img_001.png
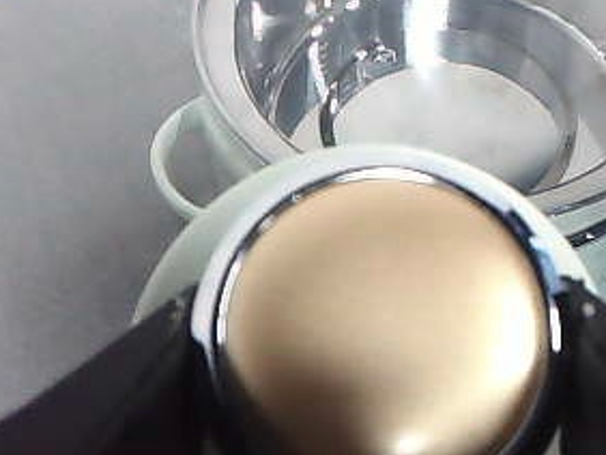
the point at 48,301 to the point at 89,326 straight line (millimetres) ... 27
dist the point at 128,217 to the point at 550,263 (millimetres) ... 448
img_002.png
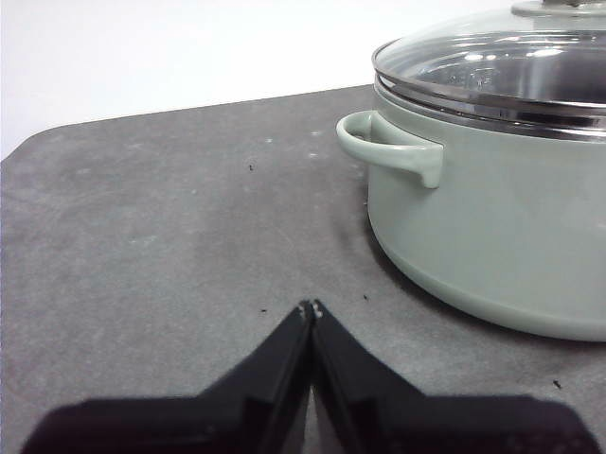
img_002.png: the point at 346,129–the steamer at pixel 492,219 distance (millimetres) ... 96
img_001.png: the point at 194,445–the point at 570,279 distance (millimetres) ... 49
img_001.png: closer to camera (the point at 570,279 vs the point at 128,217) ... point at 570,279
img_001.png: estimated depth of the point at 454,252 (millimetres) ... 110
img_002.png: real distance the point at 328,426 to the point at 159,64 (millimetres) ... 719
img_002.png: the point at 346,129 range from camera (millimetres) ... 254
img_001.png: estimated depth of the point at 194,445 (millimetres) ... 120
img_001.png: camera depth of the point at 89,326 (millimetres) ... 512
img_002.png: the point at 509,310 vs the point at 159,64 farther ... point at 159,64
